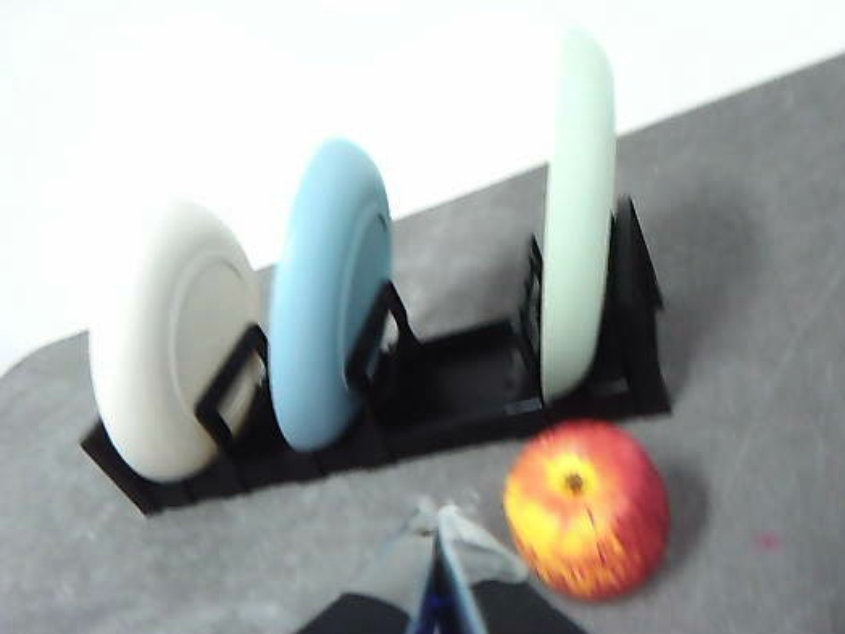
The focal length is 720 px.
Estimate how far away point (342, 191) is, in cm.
40.5
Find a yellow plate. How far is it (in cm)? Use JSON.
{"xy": [168, 339], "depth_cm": 46.7}
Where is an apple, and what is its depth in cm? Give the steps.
Pixel: (587, 508)
Edges: (560, 427), (617, 597)
Size in the image = √((617 - 560)² + (597 - 427)²) = 179 px
Physical size ≈ 7.8 cm
Distance = focal length × physical size / size in the image = 720 × 7.8 / 179 = 31.4 cm
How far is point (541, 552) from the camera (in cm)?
30.8
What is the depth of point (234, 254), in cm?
54.5
